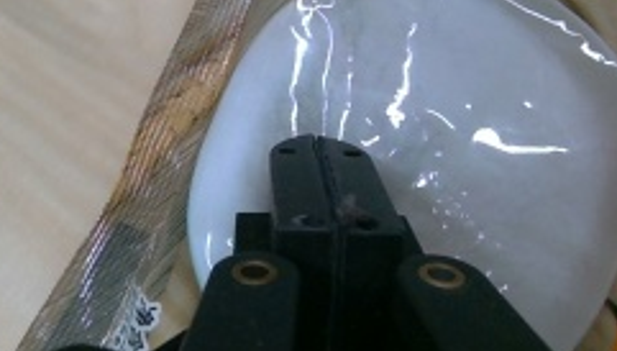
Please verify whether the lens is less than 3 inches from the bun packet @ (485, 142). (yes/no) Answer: No.
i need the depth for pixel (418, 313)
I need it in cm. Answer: 6.5 centimetres.
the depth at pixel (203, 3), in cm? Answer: 14.2 centimetres.
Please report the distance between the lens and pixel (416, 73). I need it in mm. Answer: 129 millimetres.
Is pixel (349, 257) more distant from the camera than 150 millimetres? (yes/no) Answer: No.
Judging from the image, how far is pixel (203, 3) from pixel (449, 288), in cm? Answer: 10.3 centimetres.
